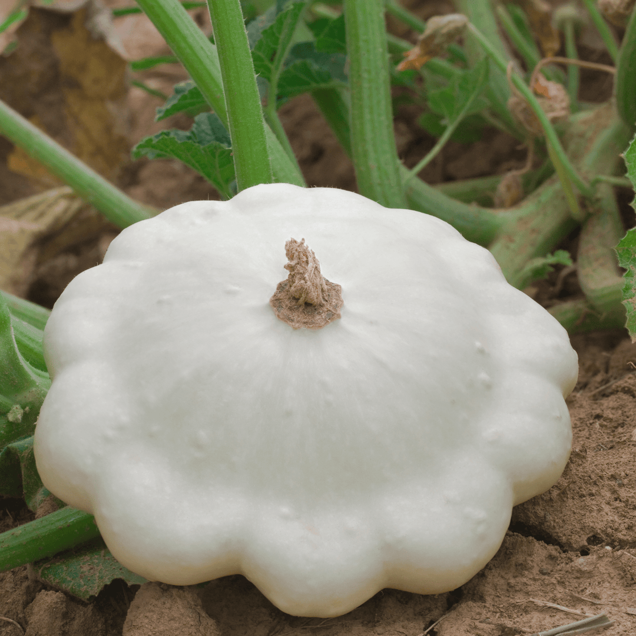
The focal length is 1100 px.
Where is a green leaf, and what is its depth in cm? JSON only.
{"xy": [84, 570], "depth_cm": 42.3}
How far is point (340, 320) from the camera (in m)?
0.39
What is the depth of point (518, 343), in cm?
41.9
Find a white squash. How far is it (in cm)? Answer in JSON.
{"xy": [302, 401], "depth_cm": 38.0}
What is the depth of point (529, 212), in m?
0.56
